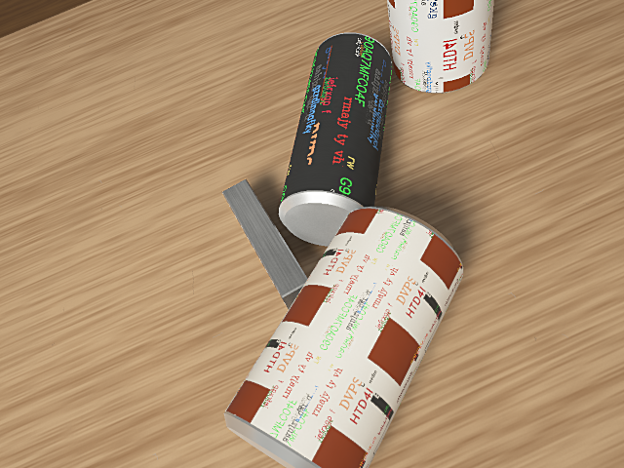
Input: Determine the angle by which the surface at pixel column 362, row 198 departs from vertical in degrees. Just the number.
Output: 31
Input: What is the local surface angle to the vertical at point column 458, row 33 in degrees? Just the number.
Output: 0
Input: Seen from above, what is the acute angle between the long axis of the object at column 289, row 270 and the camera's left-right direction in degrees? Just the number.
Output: 62
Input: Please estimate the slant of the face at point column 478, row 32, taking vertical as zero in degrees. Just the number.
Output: 0
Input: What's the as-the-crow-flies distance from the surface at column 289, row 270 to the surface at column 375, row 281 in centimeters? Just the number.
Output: 7
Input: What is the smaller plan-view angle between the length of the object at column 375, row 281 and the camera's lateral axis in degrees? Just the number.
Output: 59
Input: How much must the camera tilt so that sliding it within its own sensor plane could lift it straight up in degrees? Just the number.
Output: 56
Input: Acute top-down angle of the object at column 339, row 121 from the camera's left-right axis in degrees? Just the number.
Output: 80
